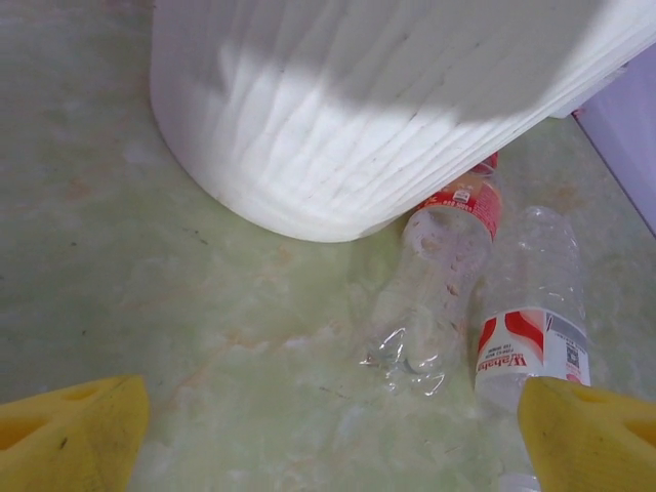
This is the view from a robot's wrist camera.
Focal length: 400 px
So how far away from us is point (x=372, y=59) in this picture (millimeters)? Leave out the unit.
147

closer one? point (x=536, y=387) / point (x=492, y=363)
point (x=536, y=387)

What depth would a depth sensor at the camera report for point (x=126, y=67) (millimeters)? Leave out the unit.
271

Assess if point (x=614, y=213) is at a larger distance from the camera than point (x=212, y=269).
yes

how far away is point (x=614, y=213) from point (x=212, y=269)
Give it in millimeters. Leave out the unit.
535

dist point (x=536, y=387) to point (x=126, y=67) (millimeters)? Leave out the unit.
300

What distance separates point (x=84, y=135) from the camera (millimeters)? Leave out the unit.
236

